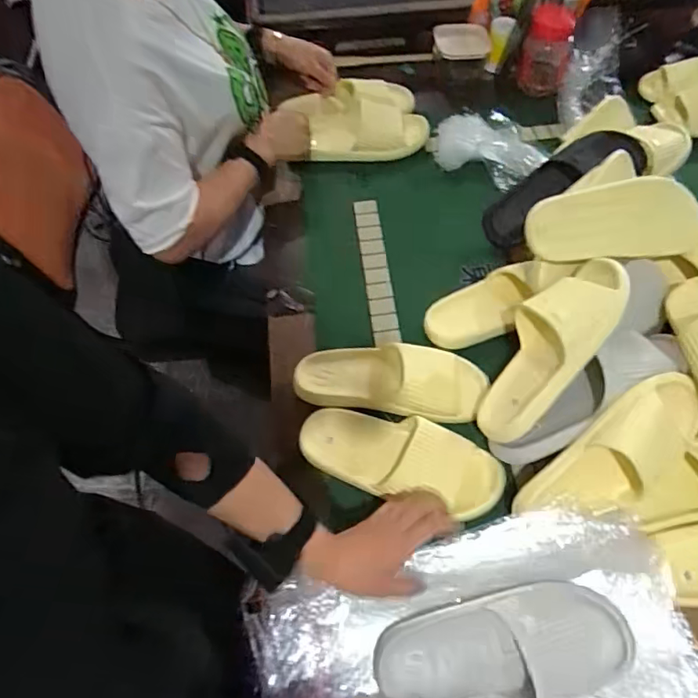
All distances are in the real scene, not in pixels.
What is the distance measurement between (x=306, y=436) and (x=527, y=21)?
83.2cm

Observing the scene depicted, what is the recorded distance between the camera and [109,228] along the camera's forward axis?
1064 millimetres

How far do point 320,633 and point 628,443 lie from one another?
15.72 inches

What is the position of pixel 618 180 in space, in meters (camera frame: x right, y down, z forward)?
(0.363, -0.225, 0.687)

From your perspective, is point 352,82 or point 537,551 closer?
point 537,551

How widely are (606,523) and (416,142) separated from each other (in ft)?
2.294

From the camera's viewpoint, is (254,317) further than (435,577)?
Yes

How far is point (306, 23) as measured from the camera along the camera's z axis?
1096mm

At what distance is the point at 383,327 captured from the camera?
79.8 centimetres

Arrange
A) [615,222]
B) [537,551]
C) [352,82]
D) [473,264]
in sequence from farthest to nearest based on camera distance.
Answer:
[352,82] > [473,264] > [615,222] > [537,551]

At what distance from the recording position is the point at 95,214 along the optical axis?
105.9 centimetres

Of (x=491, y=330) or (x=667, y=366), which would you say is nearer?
(x=667, y=366)

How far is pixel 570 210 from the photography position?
660 mm

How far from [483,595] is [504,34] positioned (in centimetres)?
102.2

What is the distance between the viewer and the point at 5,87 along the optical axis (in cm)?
120.1

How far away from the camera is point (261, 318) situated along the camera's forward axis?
3.511ft

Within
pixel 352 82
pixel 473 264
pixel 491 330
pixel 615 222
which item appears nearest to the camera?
pixel 615 222

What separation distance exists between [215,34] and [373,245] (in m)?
0.389

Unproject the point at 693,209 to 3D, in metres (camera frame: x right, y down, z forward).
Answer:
(0.444, -0.179, 0.646)

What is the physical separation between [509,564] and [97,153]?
717 millimetres

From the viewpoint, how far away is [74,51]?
0.658 metres

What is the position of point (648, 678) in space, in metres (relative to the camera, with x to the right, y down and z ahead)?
(0.314, 0.345, 0.516)

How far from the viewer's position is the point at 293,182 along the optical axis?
0.939 m
